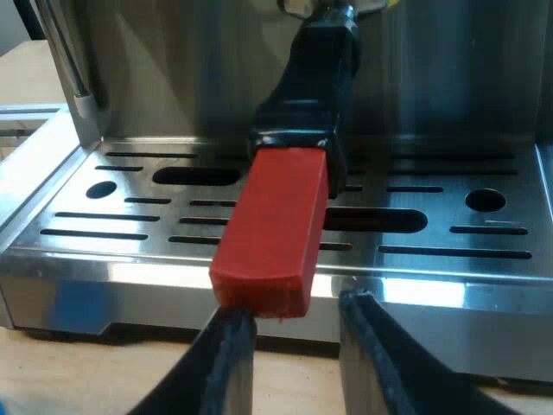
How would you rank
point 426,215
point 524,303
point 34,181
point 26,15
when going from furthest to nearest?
point 26,15 → point 34,181 → point 426,215 → point 524,303

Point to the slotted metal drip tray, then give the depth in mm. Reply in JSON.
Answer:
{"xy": [432, 233], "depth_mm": 253}

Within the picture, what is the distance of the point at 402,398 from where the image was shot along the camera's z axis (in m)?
0.070

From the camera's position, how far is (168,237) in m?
0.279

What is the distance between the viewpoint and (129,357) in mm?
293

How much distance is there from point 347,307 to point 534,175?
0.214m

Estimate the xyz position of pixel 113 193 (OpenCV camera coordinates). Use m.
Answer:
(-0.102, -0.014, 0.318)

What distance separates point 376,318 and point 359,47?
0.441 ft

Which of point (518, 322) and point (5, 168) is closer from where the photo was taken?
point (518, 322)

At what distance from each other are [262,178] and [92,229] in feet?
0.610

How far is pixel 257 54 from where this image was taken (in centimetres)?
30.9

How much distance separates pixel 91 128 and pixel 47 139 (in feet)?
0.176

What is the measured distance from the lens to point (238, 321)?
0.101 meters

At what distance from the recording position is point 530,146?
0.976ft

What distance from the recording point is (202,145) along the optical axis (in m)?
0.350

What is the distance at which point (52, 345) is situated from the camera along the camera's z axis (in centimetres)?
30.8

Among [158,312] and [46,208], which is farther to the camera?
[46,208]

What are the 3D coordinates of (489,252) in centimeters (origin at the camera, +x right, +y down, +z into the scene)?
(9.3, 1.6, 24.0)
